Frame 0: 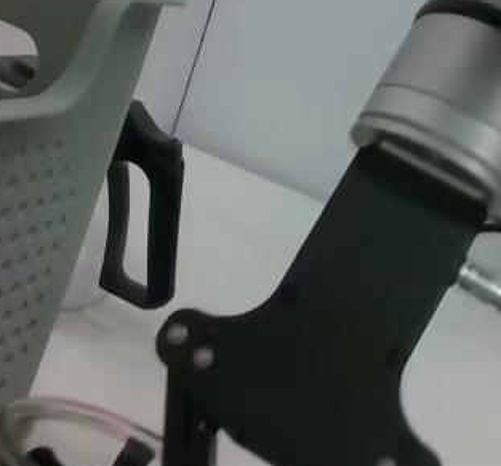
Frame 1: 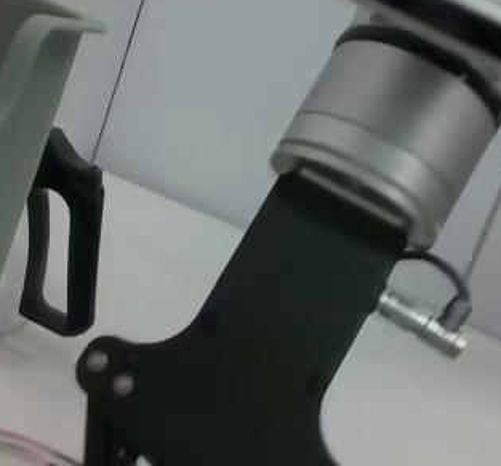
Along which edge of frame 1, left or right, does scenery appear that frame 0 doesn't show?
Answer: Right.
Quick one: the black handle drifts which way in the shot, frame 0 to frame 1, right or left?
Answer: Left.
